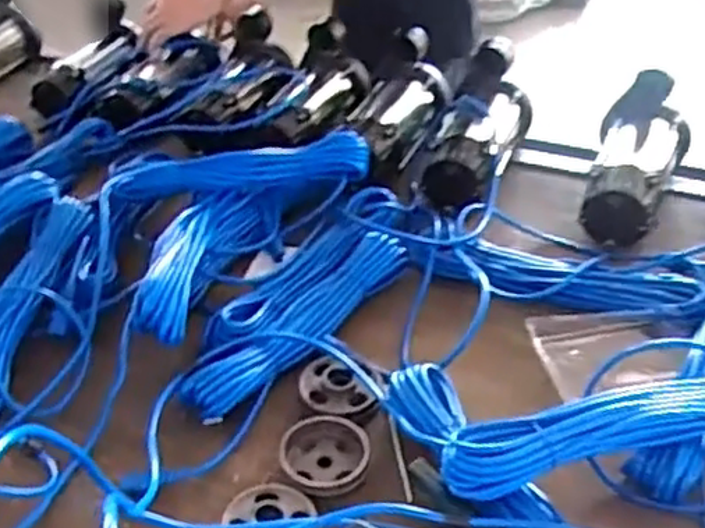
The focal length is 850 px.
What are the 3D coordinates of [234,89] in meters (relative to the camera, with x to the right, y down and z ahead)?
(-0.197, -0.290, 1.424)

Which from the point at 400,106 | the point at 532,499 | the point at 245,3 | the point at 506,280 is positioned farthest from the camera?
the point at 245,3

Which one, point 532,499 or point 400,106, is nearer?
point 532,499

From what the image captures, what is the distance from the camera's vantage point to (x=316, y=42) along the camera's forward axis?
4.717 ft

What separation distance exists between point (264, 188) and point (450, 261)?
284mm

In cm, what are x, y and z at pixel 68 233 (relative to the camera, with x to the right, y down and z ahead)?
(-38.0, -4.2, 111.5)

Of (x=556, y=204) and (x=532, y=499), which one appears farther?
(x=556, y=204)

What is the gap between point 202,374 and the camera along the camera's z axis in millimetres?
930

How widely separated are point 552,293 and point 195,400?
0.44 meters

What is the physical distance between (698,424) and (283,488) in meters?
0.40

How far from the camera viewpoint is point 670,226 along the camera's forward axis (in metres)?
1.33

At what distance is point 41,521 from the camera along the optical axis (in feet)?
2.60

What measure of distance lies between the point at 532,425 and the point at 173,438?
386mm

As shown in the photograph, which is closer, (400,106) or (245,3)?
(400,106)

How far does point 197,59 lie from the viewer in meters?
1.55

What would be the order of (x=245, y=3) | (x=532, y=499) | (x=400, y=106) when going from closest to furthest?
(x=532, y=499), (x=400, y=106), (x=245, y=3)

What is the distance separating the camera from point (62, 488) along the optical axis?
82.1 cm

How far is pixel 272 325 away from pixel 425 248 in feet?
0.77

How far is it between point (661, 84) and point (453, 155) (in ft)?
0.99

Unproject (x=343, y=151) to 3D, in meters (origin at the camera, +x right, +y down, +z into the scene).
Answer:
(-0.014, -0.158, 1.207)

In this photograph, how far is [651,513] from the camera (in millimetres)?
812

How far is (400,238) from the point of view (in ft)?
3.62

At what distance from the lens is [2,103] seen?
5.211ft
